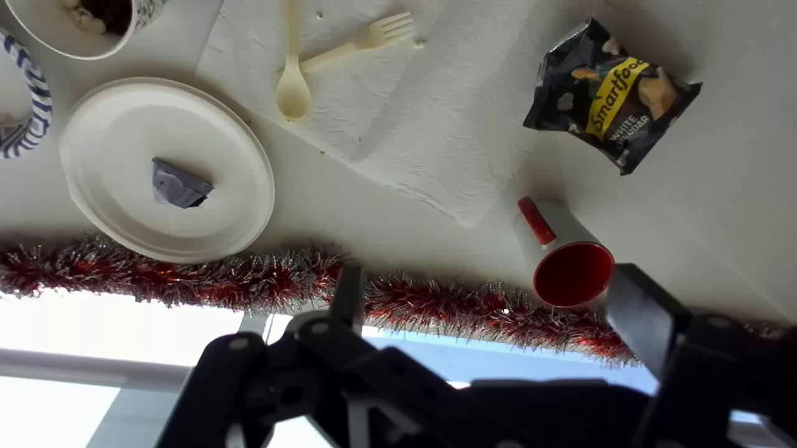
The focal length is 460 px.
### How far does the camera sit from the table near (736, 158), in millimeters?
550 millimeters.

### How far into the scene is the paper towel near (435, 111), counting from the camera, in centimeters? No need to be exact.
50 centimeters.

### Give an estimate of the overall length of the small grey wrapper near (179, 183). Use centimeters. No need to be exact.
7 centimeters.

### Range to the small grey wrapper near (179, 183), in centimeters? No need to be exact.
51 centimeters.

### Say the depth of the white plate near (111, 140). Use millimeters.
501 millimeters.

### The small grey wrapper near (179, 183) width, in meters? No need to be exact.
0.04 meters.

